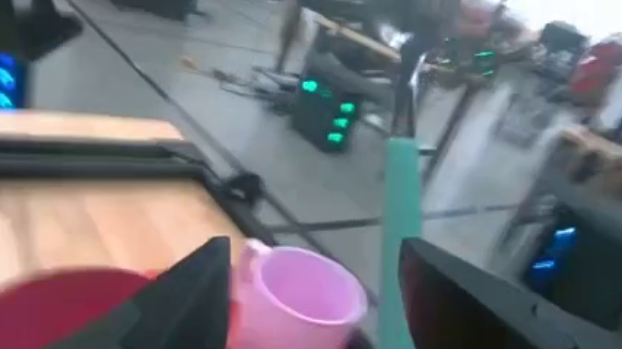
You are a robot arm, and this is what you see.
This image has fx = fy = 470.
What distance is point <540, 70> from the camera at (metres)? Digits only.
3.73

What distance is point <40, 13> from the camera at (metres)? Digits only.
0.14

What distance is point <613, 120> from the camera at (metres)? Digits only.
3.19

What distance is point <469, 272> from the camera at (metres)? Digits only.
0.09

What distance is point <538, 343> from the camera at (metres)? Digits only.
0.06

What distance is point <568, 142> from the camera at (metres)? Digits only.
3.05

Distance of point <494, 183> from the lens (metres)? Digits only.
3.89

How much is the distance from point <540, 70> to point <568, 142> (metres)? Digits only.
0.91

